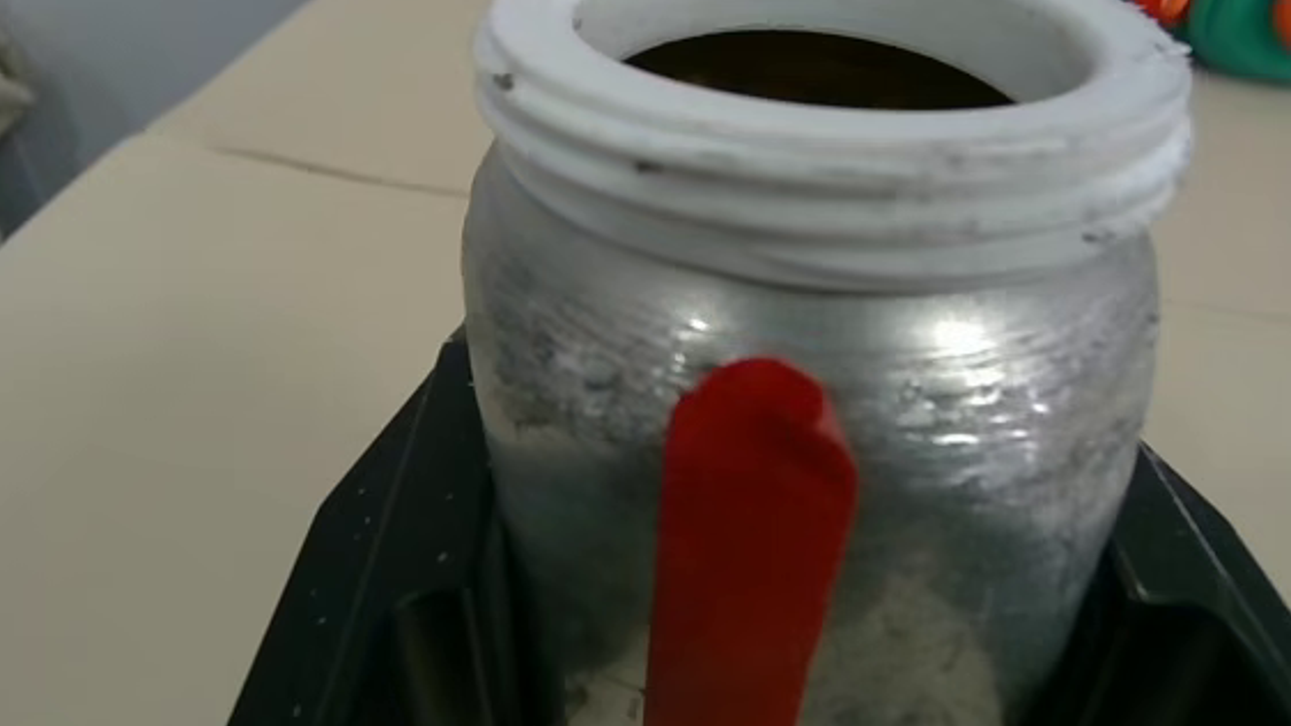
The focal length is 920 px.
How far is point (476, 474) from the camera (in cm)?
6.6
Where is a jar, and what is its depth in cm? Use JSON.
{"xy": [947, 267], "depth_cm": 5.2}
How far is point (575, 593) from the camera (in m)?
0.061
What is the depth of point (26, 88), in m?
0.719
